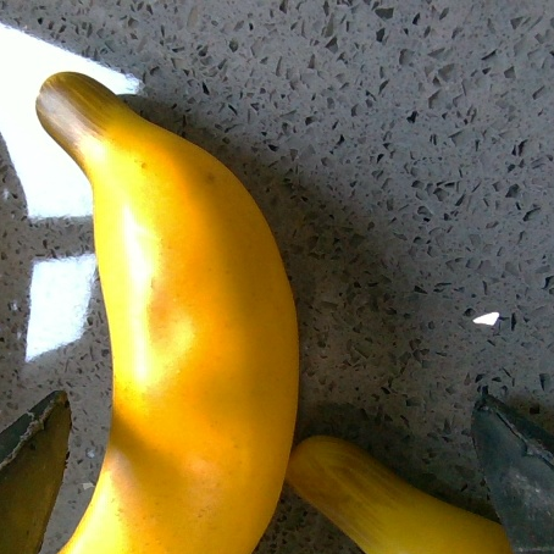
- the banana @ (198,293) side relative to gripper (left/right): Left
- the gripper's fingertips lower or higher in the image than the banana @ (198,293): Lower
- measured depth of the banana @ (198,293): 0.09 m
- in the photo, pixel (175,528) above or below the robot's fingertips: Below
